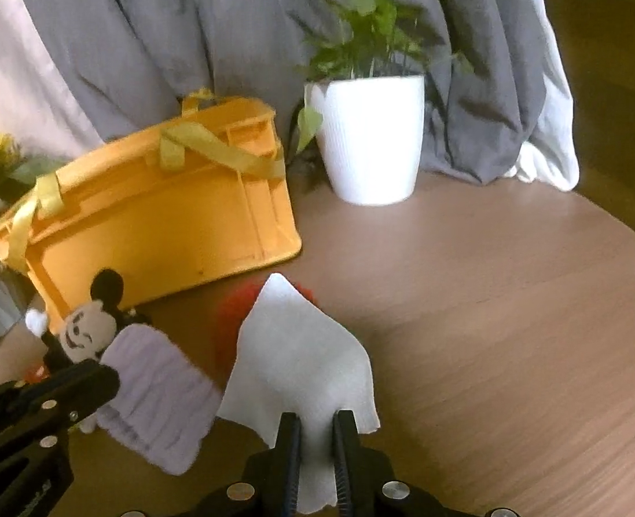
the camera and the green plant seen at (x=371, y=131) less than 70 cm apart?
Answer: Yes
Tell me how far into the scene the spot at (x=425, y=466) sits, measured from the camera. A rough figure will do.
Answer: 16 cm
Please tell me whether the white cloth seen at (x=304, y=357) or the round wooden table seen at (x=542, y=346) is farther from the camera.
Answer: The round wooden table
